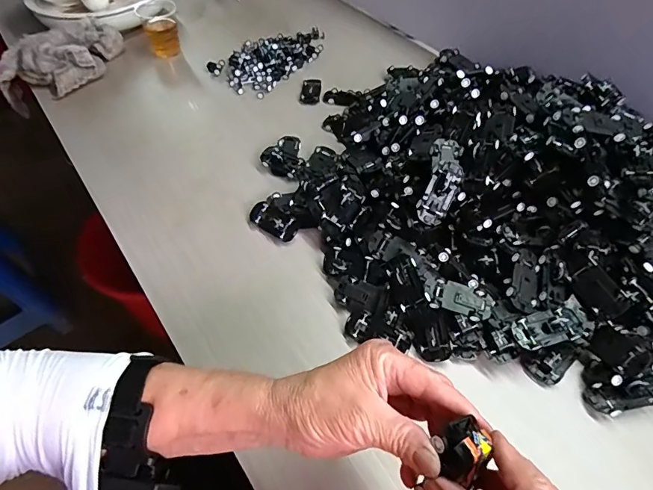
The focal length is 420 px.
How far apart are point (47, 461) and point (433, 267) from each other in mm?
357

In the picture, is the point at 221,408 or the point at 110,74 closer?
the point at 221,408

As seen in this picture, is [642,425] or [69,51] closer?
[642,425]

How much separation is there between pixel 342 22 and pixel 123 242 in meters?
0.567

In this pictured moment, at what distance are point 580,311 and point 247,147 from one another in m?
0.443

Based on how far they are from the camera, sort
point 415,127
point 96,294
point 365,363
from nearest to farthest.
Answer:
1. point 365,363
2. point 415,127
3. point 96,294

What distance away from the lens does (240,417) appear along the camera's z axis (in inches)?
10.64

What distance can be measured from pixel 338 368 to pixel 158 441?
131mm

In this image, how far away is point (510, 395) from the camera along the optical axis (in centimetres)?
38.6

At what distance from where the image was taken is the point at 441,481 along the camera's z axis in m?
0.227

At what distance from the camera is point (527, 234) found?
0.433m

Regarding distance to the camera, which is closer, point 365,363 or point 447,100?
point 365,363

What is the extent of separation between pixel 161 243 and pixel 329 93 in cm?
34.1

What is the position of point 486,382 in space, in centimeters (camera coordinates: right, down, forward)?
(15.0, 12.9, 39.2)

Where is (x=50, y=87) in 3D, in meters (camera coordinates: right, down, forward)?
(-0.440, -0.252, 0.669)

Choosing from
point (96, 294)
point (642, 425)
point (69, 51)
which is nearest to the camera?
point (642, 425)

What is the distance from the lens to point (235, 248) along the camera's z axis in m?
0.495

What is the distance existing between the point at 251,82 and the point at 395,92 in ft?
0.835

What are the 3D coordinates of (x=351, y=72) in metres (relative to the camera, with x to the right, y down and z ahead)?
(0.042, -0.288, 0.697)

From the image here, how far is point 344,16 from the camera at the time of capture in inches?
31.56

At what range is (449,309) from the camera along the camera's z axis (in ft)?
1.294

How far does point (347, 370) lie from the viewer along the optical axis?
0.873ft

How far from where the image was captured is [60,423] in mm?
275
